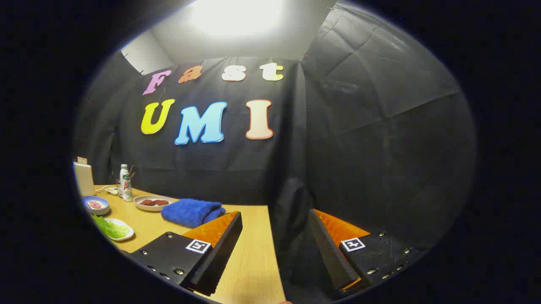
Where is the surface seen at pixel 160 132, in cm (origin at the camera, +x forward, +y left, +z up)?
(56.3, 63.4, 16.1)

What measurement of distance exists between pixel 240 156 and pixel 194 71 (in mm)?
716

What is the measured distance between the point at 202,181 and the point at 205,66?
0.803 metres

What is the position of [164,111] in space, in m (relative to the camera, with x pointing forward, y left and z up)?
(0.560, 0.636, 0.304)

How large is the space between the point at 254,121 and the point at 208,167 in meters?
0.340

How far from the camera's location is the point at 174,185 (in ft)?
1.875

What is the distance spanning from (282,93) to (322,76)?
0.755 ft

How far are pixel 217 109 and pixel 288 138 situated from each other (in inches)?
15.51

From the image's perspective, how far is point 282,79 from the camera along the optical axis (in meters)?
0.629

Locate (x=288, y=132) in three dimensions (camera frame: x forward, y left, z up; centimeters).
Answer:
(68.0, -7.0, 14.5)

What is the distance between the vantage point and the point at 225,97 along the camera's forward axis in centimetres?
62.1

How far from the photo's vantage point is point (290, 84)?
2.076ft

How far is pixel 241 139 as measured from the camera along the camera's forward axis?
0.634 m

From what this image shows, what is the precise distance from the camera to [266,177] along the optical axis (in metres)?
0.651

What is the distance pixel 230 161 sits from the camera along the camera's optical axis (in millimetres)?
628

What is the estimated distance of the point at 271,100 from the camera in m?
0.648

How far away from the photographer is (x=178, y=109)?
0.581m

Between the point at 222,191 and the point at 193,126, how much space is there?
397mm
